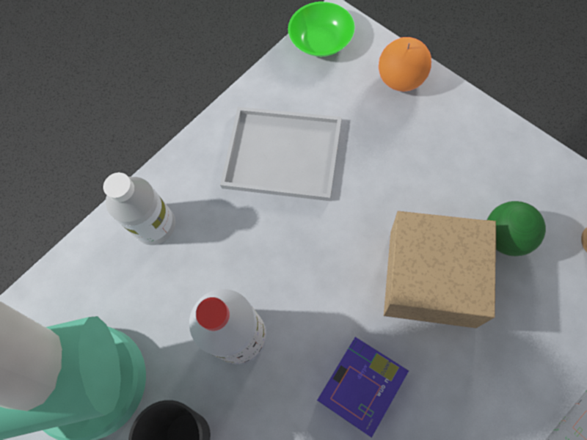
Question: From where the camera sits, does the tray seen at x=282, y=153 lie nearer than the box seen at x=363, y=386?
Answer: no

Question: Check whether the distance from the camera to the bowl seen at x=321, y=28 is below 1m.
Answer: yes

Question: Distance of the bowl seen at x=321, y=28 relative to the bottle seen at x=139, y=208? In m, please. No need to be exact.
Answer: around 0.40m

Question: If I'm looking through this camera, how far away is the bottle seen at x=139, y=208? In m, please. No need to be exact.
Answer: around 0.58m

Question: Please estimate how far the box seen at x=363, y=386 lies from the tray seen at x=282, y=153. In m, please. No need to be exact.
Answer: around 0.32m

